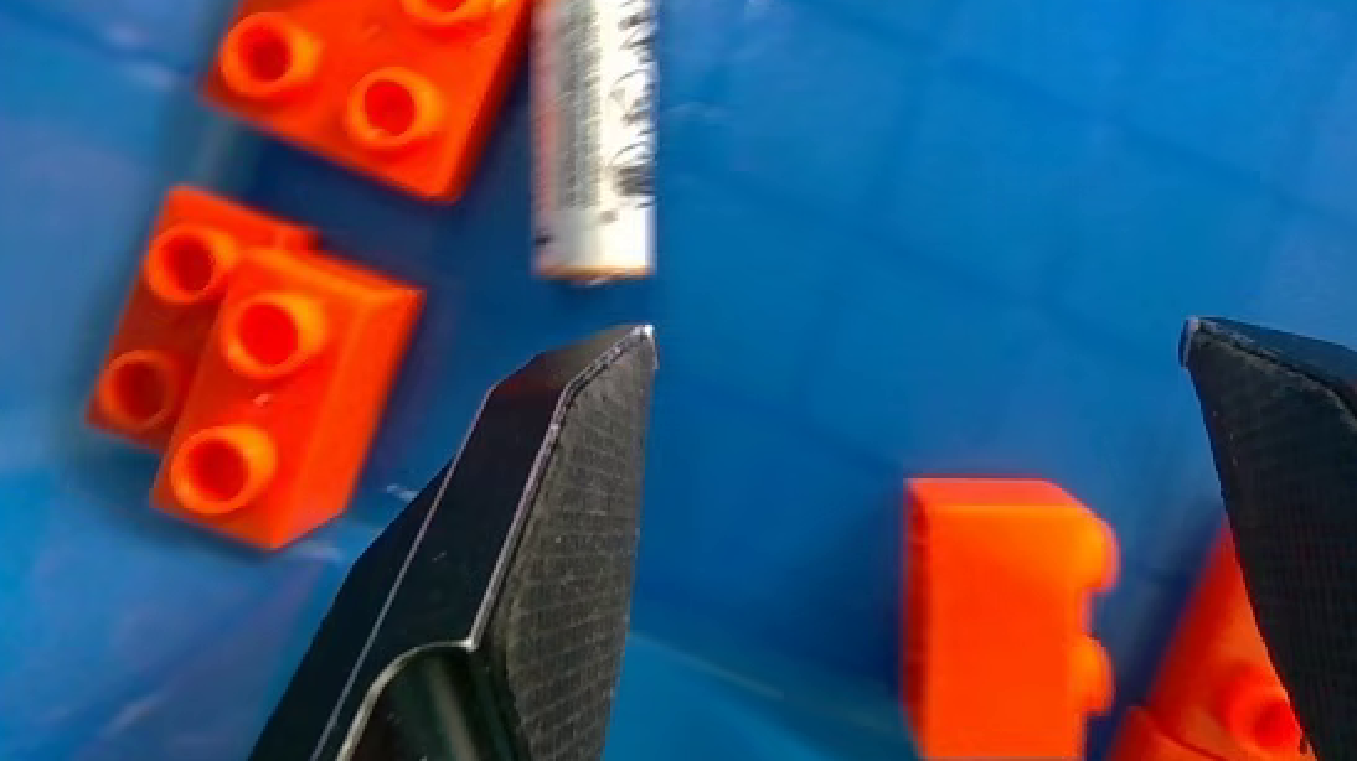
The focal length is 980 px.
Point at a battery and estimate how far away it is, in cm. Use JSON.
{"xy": [594, 65], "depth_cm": 10.8}
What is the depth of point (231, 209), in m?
0.105
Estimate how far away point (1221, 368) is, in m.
0.095
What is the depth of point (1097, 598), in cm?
12.5
